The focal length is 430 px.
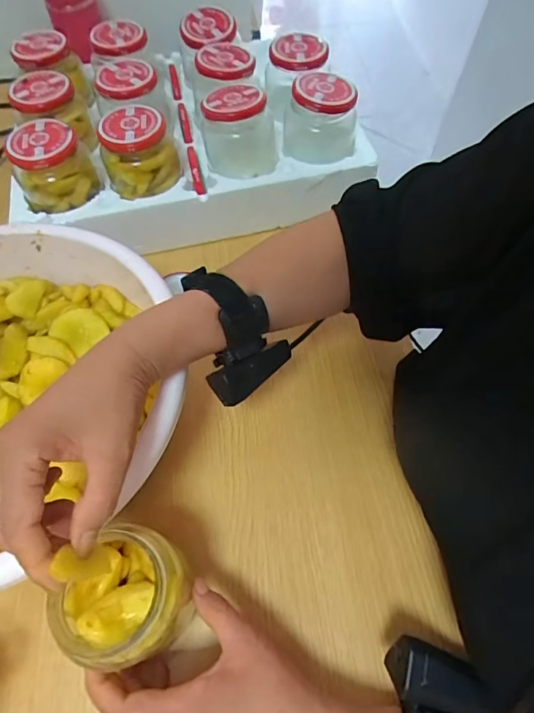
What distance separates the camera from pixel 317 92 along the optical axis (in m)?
0.468

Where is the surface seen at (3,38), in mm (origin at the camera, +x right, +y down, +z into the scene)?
(-447, -539, 737)

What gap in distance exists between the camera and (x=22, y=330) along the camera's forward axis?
16.30 inches

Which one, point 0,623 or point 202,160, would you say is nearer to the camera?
point 0,623

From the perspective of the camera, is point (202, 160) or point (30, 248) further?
point (202, 160)

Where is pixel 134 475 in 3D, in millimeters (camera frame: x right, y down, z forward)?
(-89, 80, 293)

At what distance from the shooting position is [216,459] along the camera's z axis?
416mm

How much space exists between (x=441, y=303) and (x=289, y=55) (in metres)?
0.368

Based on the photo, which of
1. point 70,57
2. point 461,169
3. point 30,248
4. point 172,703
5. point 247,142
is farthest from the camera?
point 70,57

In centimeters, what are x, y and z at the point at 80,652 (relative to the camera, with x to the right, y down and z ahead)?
(-10.9, 17.2, 25.3)

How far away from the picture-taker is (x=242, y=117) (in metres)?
0.458

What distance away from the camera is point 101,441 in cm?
24.8

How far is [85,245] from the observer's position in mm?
393

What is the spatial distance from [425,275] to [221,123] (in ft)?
0.876

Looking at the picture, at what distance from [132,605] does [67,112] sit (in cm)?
51.6

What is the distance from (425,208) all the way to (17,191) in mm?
426

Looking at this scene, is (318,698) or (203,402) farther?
(203,402)

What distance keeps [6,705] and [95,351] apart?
0.284m

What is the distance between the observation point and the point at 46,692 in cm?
33.2

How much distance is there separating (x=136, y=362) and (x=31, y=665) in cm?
26.6

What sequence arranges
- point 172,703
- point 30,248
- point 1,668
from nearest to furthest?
point 172,703
point 1,668
point 30,248

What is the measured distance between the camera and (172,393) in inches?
12.24

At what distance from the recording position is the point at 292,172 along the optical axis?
0.499 m
